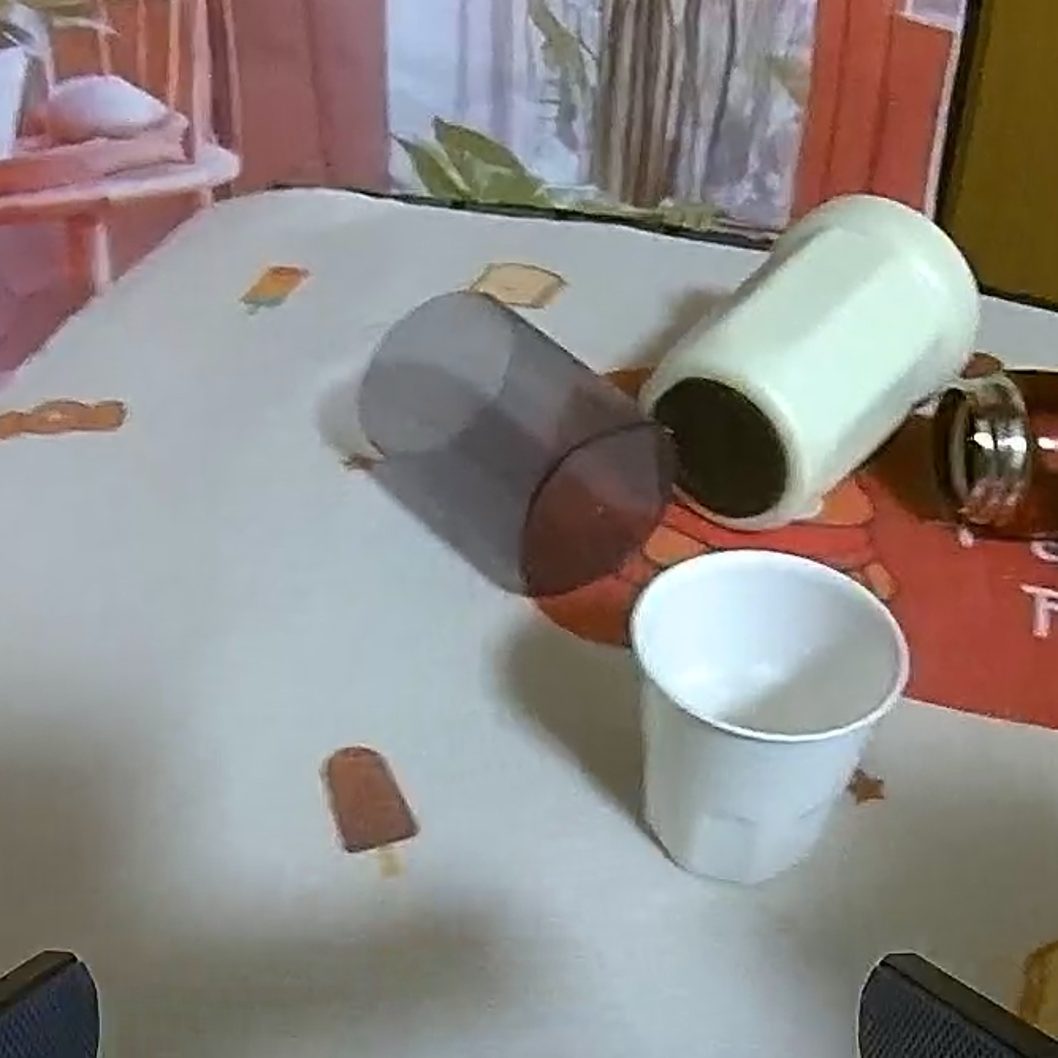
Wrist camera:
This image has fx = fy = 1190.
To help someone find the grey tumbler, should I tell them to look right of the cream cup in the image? no
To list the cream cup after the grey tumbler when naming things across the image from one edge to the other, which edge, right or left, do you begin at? left
